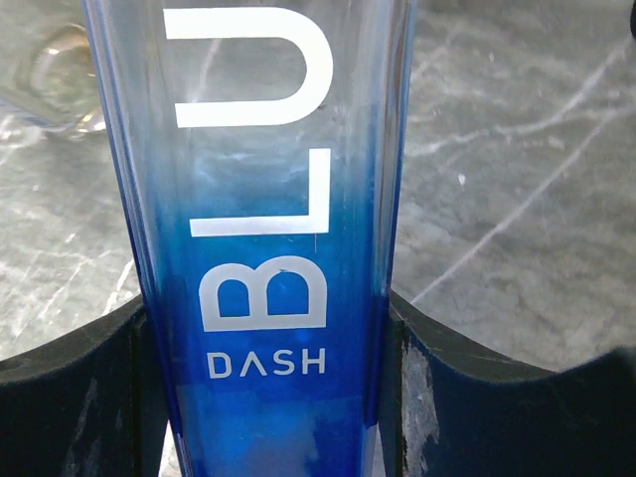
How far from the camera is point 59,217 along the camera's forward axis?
0.283 meters

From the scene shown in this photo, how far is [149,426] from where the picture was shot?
0.345 feet

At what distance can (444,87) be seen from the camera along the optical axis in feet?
0.847

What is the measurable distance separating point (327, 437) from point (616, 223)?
0.209 m

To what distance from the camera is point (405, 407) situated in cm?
9.5

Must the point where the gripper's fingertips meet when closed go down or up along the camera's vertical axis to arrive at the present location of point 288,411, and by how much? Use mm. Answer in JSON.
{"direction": "down", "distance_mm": 25}

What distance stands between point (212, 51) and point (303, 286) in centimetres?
5.0

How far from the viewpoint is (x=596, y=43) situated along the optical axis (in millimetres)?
250

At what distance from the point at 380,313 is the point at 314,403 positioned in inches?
1.12

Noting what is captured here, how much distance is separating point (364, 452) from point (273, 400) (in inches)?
1.27

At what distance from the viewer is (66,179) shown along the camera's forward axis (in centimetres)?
28.5

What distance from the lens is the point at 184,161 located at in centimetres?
8.2

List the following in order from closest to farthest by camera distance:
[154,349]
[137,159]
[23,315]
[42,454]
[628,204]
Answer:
[42,454]
[137,159]
[154,349]
[628,204]
[23,315]

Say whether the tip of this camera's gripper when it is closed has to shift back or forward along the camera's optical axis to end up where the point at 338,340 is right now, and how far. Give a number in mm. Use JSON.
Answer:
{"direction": "back", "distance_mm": 47}

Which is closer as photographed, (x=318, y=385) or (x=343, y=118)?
(x=343, y=118)

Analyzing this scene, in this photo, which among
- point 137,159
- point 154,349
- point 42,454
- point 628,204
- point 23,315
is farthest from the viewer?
point 23,315

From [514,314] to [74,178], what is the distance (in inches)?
11.37

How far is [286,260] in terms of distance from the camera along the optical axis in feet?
0.301

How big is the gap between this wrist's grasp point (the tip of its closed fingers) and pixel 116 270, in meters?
0.170

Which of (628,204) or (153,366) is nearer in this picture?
(153,366)

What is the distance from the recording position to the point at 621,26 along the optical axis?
24.9 centimetres

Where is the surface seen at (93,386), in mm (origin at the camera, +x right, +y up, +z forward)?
(-41, -27, 76)

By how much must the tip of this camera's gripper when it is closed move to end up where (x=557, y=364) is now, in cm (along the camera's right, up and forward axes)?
(14.0, -4.8, 8.4)

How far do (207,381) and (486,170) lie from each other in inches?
8.06

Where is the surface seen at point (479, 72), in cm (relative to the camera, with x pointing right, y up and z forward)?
(9.4, 9.8, 25.7)

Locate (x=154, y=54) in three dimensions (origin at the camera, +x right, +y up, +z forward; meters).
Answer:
(-0.029, 0.032, 0.074)

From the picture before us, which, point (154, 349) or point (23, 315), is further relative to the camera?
point (23, 315)
